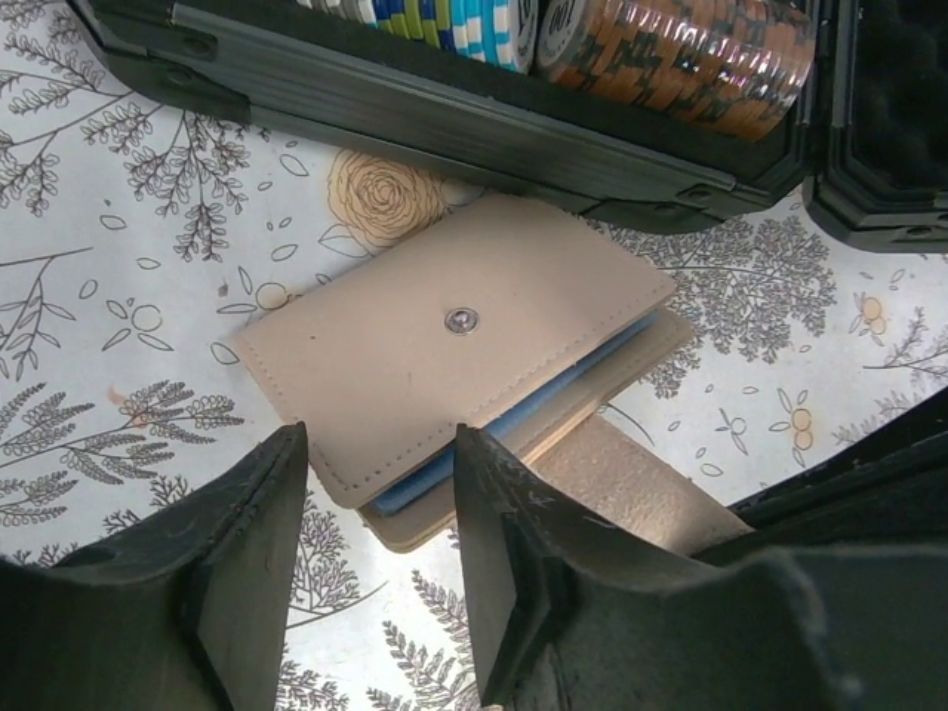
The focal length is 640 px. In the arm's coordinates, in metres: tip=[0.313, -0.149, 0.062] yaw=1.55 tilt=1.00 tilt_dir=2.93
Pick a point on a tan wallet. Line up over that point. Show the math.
Tan wallet: at (405, 354)
Where the gripper would land: (383, 442)
Error right in the image ≈ 0.009 m
Error up in the image ≈ 0.022 m
Image right, in the arm's axes = (cos(yaw), sin(yaw)) = (cos(1.55), sin(1.55)) = (0.021, 1.000)
Image up, in the arm's axes = (-sin(yaw), cos(yaw)) = (-1.000, 0.021)
Move = error right · image right + error up · image up = 0.009 · (0.021, 1.000) + 0.022 · (-1.000, 0.021) = (-0.022, 0.009) m
Goal = tip + move = (0.313, -0.149) + (-0.022, 0.009) = (0.291, -0.140) m
Distance to move = √((-0.022)² + 0.009²) = 0.024 m
Lined up before moving (within 0.02 m)? 0.024 ≥ 0.02, so no
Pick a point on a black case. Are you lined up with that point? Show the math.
Black case: at (261, 62)
Where the gripper would land: (383, 442)
Error right in the image ≈ -0.030 m
Error up in the image ≈ 0.091 m
Image right, in the arm's axes = (cos(yaw), sin(yaw)) = (cos(1.55), sin(1.55)) = (0.021, 1.000)
Image up, in the arm's axes = (-sin(yaw), cos(yaw)) = (-1.000, 0.021)
Move = error right · image right + error up · image up = -0.030 · (0.021, 1.000) + 0.091 · (-1.000, 0.021) = (-0.092, -0.028) m
Goal = tip + move = (0.313, -0.149) + (-0.092, -0.028) = (0.221, -0.177) m
Distance to move = √((-0.092)² + (-0.028)²) = 0.096 m
Lined up (within 0.02 m)? 0.096 ≥ 0.02, so no
